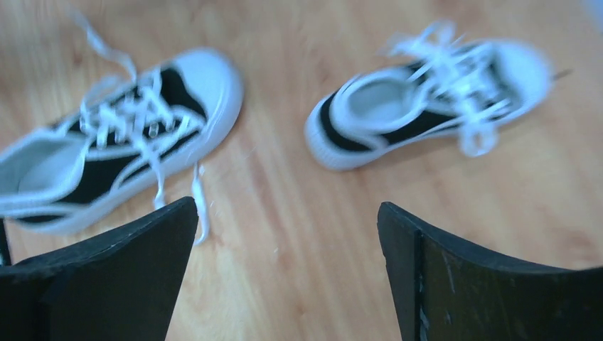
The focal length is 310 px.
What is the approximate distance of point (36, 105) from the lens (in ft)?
1.114

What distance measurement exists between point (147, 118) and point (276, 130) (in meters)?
0.128

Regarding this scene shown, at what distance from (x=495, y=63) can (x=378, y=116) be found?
0.475 ft

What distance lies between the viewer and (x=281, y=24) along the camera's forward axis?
0.356 m

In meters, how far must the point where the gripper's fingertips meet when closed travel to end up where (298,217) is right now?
0.171

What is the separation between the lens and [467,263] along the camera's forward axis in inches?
2.70

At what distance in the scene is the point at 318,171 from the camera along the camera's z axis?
1.068 ft

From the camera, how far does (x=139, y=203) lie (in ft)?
1.050

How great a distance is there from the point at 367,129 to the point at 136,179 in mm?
216

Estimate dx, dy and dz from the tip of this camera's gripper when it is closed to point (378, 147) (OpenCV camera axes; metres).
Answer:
(0.076, -0.037, 0.117)

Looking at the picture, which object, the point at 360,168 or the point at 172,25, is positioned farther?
the point at 172,25

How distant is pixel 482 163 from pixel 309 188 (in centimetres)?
18.8

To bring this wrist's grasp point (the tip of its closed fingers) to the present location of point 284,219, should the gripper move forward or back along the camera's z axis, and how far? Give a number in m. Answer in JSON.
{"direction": "forward", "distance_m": 0.168}

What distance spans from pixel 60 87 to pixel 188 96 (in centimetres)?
17.2

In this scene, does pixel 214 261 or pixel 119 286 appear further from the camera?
pixel 214 261

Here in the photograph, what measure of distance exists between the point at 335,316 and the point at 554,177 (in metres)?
0.275

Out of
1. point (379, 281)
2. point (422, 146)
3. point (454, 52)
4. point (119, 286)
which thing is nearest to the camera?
point (119, 286)

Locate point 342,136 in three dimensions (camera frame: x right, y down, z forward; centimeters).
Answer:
(3.8, -2.8, 26.2)

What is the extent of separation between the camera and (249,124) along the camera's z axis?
0.335 meters

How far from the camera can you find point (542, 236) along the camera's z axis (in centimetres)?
31.3

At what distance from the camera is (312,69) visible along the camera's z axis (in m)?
0.346

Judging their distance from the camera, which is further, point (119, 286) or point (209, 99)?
point (209, 99)

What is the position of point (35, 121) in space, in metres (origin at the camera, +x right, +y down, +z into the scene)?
(-0.292, -0.053, 0.336)

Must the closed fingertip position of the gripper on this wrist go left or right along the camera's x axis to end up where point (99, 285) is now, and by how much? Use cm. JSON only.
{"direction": "left", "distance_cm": 4.4}

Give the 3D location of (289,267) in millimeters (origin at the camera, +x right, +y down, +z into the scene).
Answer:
(-9, 100, 309)

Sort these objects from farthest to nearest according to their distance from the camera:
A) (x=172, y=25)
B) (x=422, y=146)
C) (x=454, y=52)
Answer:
(x=172, y=25)
(x=422, y=146)
(x=454, y=52)

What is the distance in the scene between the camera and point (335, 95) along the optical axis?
0.264 meters
